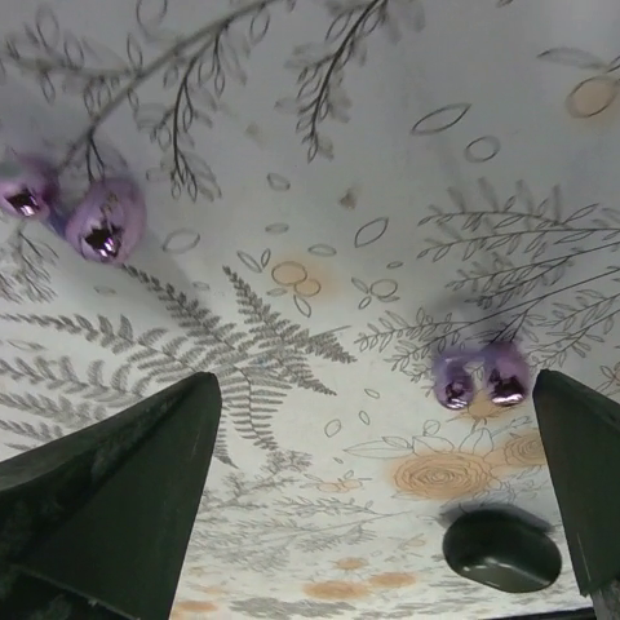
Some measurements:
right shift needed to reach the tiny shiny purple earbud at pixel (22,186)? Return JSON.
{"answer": false}
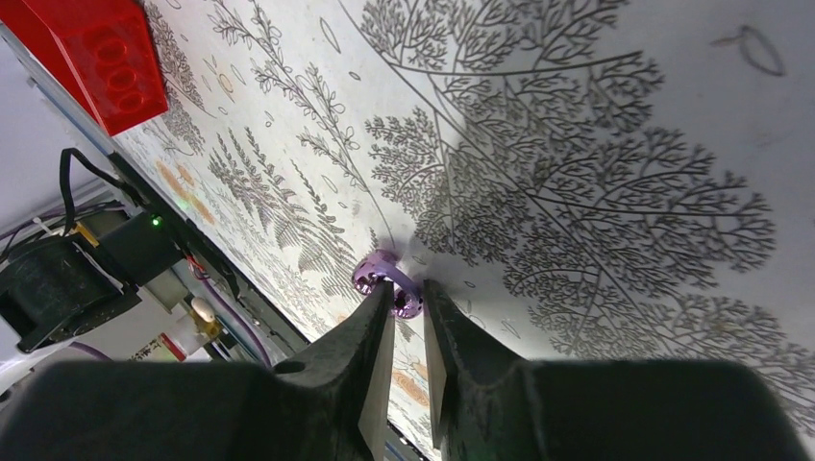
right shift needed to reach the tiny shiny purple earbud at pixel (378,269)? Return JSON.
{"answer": false}
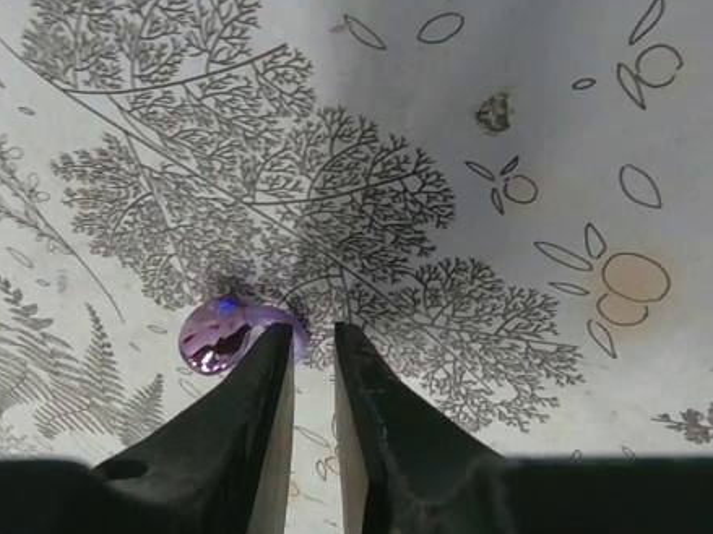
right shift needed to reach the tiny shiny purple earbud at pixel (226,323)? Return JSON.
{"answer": false}
